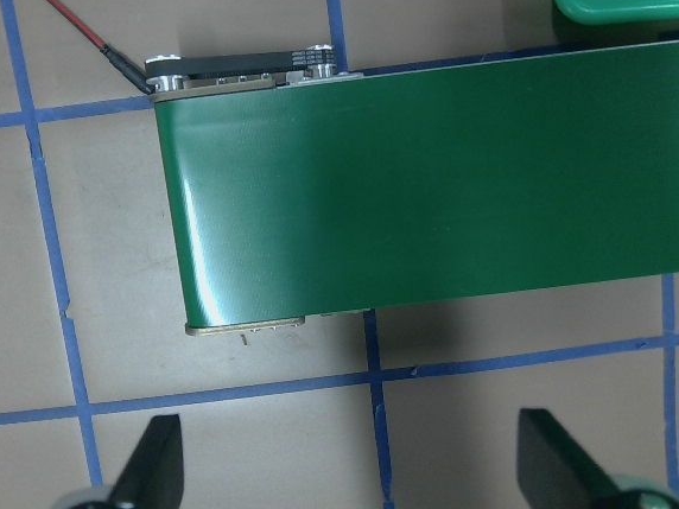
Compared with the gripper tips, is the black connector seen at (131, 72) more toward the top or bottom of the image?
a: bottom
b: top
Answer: b
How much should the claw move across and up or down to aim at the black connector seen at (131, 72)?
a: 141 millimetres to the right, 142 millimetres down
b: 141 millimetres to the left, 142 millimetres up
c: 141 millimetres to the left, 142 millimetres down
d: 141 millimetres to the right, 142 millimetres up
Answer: b
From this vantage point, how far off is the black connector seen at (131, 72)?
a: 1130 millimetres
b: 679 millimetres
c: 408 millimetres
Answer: c
